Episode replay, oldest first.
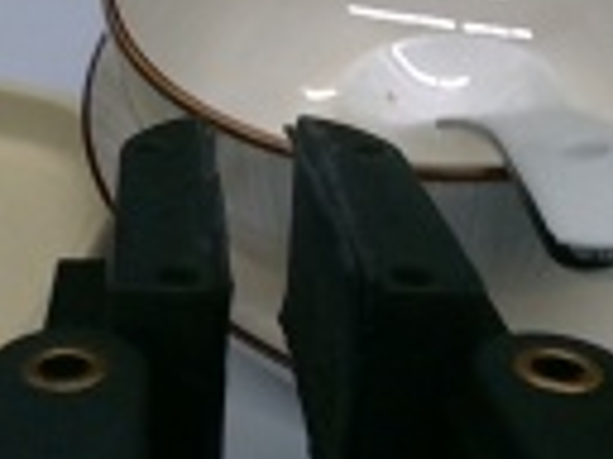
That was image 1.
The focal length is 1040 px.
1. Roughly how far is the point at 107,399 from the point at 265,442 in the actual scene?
The distance is about 5.2 inches.
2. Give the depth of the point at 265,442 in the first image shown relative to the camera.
Approximately 7.8 inches.
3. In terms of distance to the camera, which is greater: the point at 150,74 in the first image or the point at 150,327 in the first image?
The more distant is the point at 150,74 in the first image.
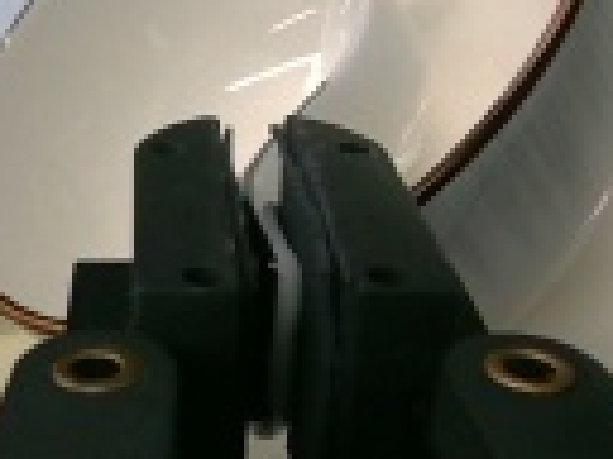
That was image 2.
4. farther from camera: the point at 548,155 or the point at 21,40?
The point at 21,40 is the more distant one.
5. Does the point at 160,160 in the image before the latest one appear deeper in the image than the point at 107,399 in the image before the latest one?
yes
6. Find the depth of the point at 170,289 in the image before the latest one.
I'd estimate 3.1 inches.
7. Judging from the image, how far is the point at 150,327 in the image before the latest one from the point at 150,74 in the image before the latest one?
Somewhere around 3.5 inches.
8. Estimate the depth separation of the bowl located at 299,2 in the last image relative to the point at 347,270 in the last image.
Roughly 4.7 inches.
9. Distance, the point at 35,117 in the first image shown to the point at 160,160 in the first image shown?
My estimate is 6.2 inches.
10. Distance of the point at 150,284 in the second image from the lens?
Depth: 3.2 inches.
